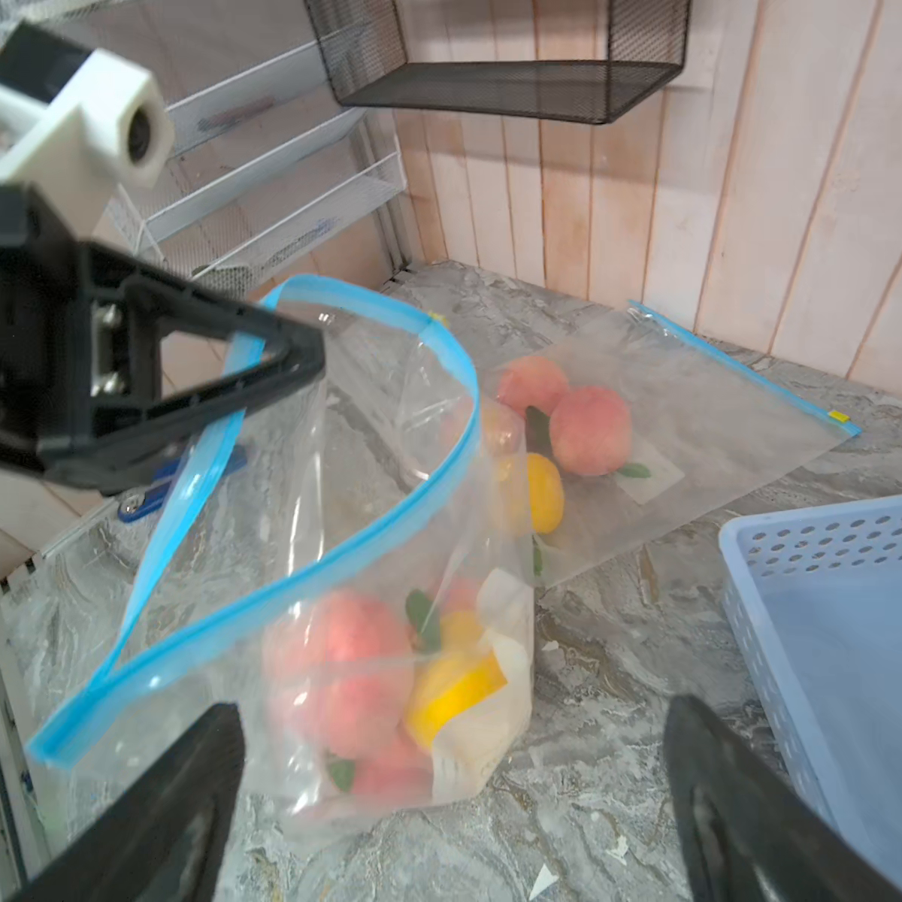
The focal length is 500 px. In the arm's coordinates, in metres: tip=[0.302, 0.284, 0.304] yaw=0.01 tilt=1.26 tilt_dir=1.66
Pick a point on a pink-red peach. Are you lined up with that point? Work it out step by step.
Pink-red peach: pixel (593, 415)
Spot straight below the gripper: below the picture
Error right in the picture: about 0.077 m
Error up in the picture: about 0.303 m
Picture right, in the arm's axes = (cos(yaw), sin(yaw)) = (cos(0.01), sin(0.01)) = (1.000, 0.010)
Picture up, in the arm's axes = (-sin(yaw), cos(yaw)) = (-0.010, 1.000)
Move = error right * picture right + error up * picture up = 0.077 * (1.000, 0.010) + 0.303 * (-0.010, 1.000) = (0.074, 0.304) m
New position = tip + move = (0.302, 0.284) + (0.074, 0.304) = (0.376, 0.588) m
Length of the move = sqrt(0.074^2 + 0.304^2) = 0.313 m
Lined up (within 0.02 m)? 0.313 >= 0.02, so no
